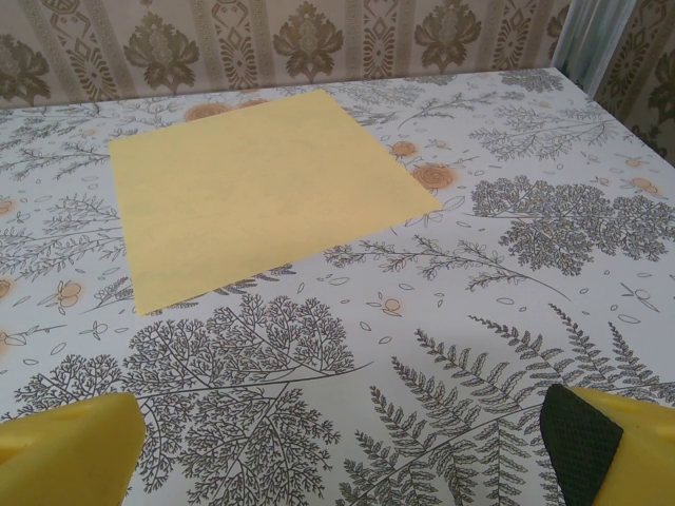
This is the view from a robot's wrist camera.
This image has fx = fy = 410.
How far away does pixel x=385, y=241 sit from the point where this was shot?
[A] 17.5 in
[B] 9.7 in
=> B
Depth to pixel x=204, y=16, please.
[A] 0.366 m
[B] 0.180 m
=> A
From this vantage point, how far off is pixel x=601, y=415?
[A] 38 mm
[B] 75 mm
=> B
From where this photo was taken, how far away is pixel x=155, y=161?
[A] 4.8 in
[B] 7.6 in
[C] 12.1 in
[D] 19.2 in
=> C
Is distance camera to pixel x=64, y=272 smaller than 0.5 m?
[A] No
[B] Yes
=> B
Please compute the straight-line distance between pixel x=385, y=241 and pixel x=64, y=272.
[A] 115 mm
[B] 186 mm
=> B
